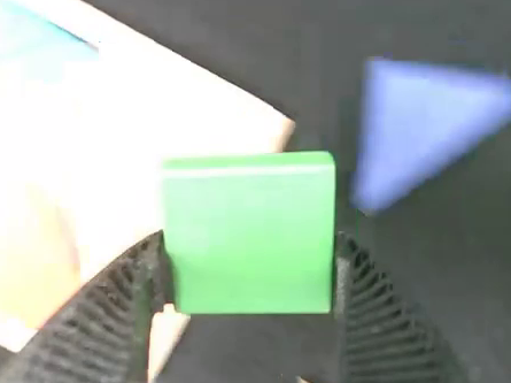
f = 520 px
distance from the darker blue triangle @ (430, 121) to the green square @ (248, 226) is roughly 3 in
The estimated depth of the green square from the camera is 5 in.
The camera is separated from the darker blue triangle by 7 in.
